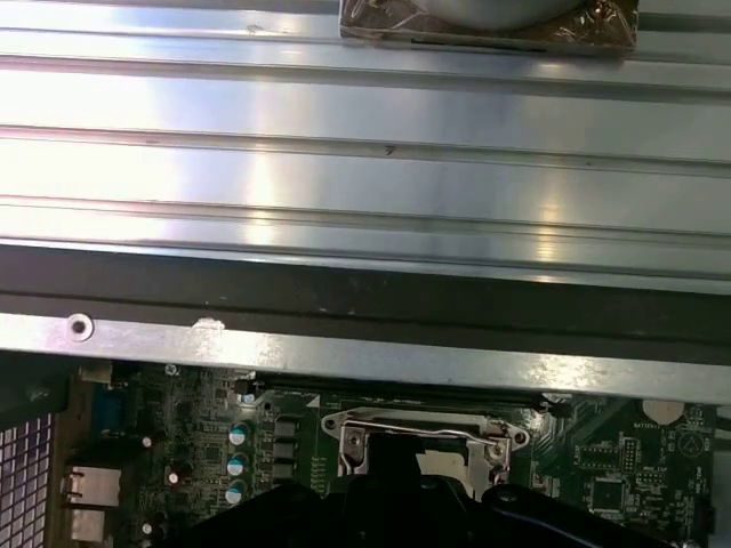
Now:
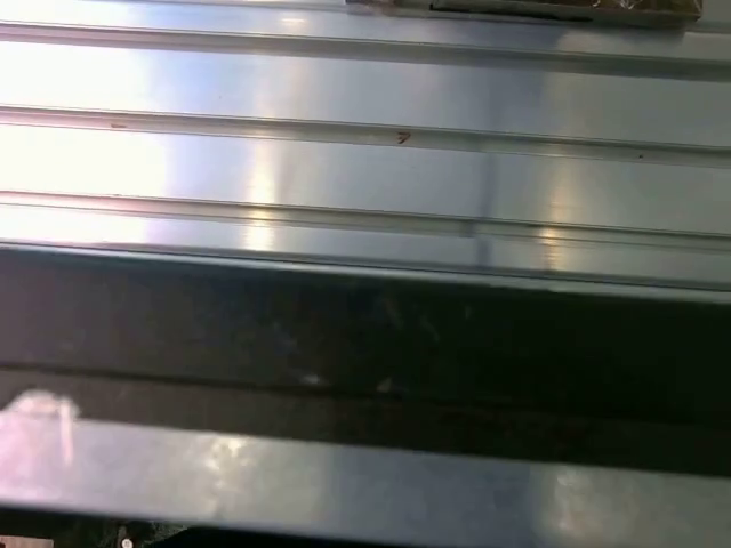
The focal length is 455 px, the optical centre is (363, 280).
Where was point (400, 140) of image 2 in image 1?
[387, 153]
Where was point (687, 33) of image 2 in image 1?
[626, 62]
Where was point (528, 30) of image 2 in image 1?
[495, 58]
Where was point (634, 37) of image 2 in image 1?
[584, 64]
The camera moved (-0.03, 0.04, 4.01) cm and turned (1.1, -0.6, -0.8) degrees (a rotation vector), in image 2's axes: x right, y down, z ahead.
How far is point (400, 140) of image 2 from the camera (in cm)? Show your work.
Same point in image 1: (387, 153)
Lens distortion: small
Corrected for the turn = (387, 153) rotated by (-1.1, 0.6, 0.8) degrees = (393, 163)
Parallax in y = 163 - 140 = 23 px
Pixels from centre = 163 - 280 = -117 px
Depth = (focal length * move down - pixels from centre * move ahead) / parallax = (455 * 0.04 - (-117) * 4.01) / 23 = (18.2 - (-469.17)) / 23 = 487.37 / 23 = 21.2 cm
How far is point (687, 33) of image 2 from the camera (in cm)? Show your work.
Same point in image 1: (626, 62)
Lens distortion: small
Corrected for the turn = (626, 62) rotated by (-1.1, 0.6, 0.8) degrees = (633, 75)
Parallax in x = 633 - 687 = -54 px
Pixels from centre = 633 - 363 = 270 px
Depth = (focal length * move right - pixels from centre * move ahead) / parallax = (455 * (-0.03) - 270 * 4.01) / (-54) = (-13.65 - 1082.7) / (-54) = -1096.35 / (-54) = 20.3 cm
